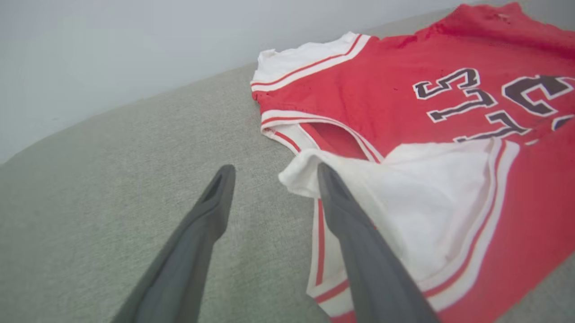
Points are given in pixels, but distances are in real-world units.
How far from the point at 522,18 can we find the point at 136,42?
1.970 ft

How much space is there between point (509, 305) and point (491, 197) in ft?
0.189

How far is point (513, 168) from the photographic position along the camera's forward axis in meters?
0.135

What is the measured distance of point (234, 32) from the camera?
1.449 feet

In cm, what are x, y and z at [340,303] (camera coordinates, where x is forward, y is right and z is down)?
(12.0, 3.0, 8.3)

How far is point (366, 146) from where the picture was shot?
0.568 feet

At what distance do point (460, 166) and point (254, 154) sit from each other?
150 millimetres

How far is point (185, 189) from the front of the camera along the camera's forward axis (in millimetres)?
184

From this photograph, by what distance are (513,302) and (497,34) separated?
28.3cm

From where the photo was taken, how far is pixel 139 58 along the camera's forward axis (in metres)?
0.423

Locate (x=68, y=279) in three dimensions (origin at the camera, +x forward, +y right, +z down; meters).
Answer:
(0.151, -0.160, 0.092)

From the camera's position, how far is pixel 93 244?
0.542 ft

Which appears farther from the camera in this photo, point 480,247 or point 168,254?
point 480,247

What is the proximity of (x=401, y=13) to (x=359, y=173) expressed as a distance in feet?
1.894

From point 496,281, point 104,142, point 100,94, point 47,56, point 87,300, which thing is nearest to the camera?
point 496,281

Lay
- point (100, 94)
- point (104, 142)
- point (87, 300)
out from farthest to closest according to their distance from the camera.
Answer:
point (100, 94), point (104, 142), point (87, 300)

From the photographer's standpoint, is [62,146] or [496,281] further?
[62,146]

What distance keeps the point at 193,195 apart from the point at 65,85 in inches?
18.29

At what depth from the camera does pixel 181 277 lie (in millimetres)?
59

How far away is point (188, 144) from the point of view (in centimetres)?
21.9

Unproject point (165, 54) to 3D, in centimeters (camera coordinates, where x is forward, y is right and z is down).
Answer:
(43.3, -24.0, -19.7)

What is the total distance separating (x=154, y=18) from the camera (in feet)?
1.261
